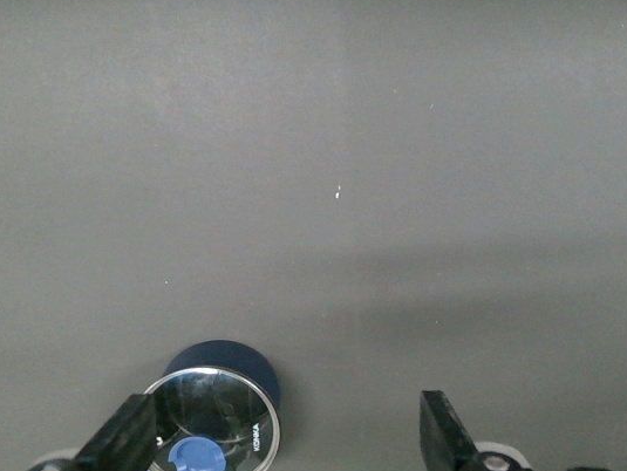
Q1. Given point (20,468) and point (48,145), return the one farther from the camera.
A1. point (20,468)

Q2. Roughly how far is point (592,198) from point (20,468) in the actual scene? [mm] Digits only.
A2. 834

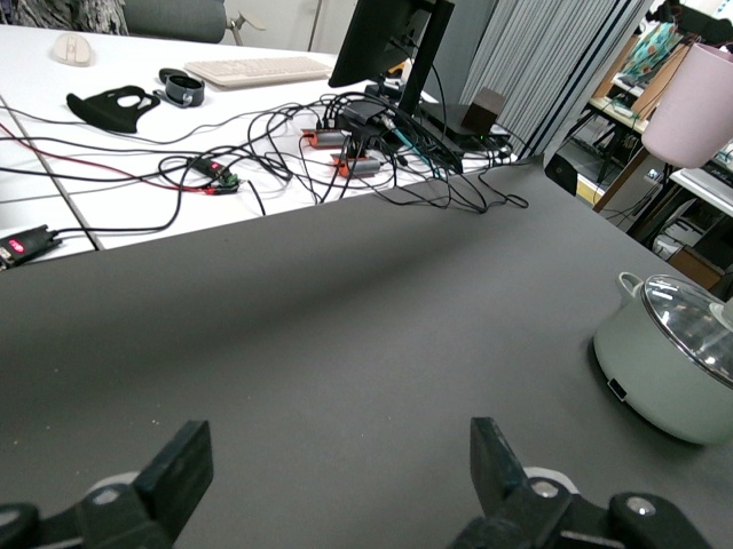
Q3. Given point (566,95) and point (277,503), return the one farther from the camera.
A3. point (566,95)

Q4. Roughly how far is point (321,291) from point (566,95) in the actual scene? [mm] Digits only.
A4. 972

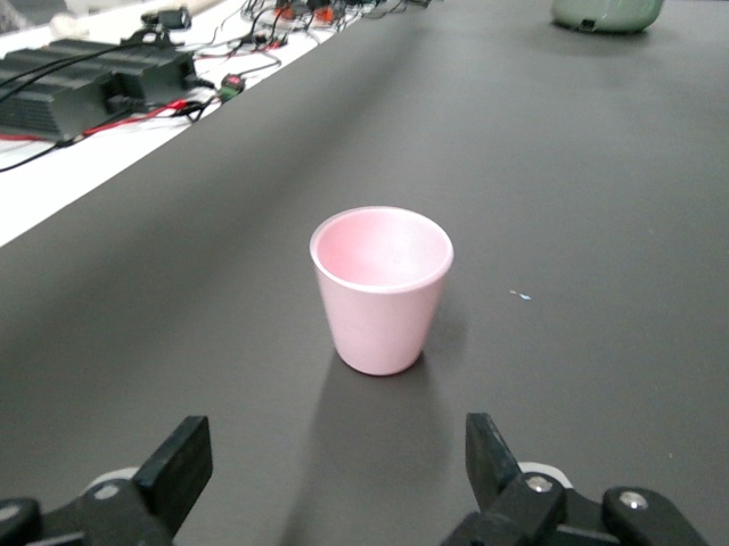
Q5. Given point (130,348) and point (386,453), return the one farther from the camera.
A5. point (130,348)

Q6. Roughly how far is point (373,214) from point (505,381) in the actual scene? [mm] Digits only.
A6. 132

